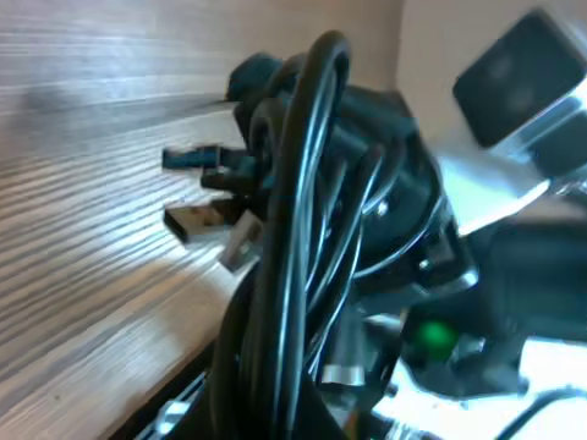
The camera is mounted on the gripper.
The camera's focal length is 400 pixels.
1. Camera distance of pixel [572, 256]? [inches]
7.7 inches.
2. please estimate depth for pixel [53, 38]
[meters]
0.211 meters.
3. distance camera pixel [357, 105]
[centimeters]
15.1 centimeters.
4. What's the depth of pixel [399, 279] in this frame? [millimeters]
170 millimeters.
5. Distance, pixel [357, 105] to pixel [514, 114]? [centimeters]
5.9 centimeters.
